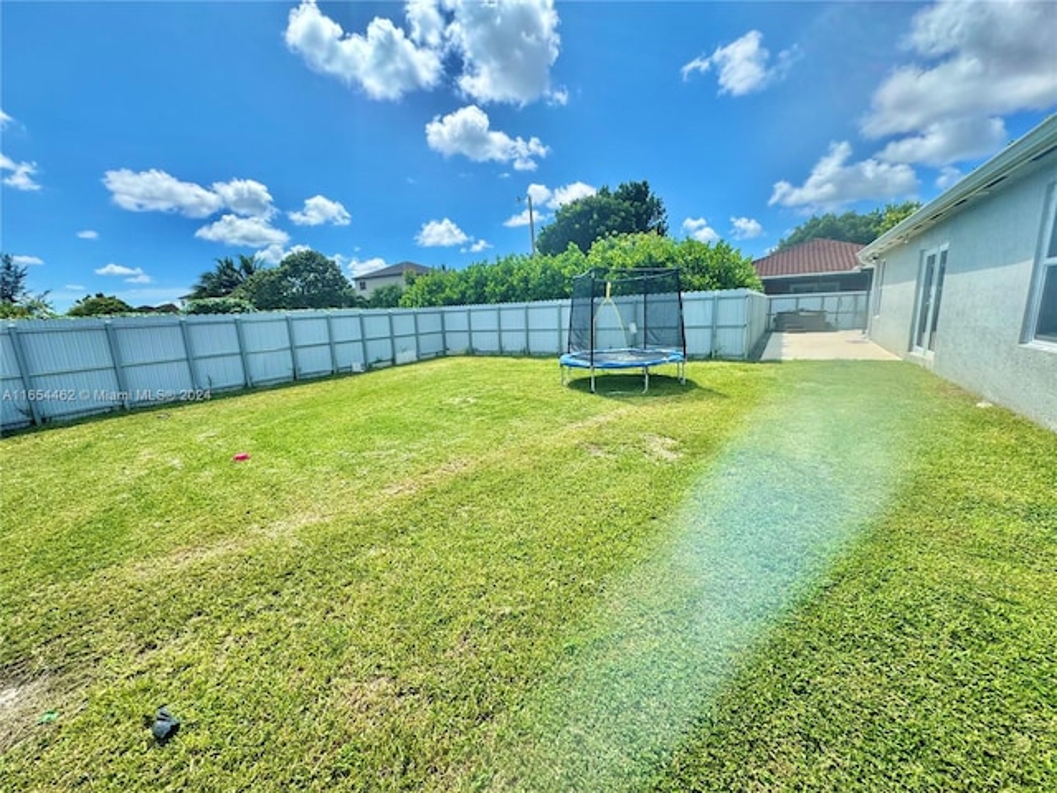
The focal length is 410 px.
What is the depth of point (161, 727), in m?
1.679
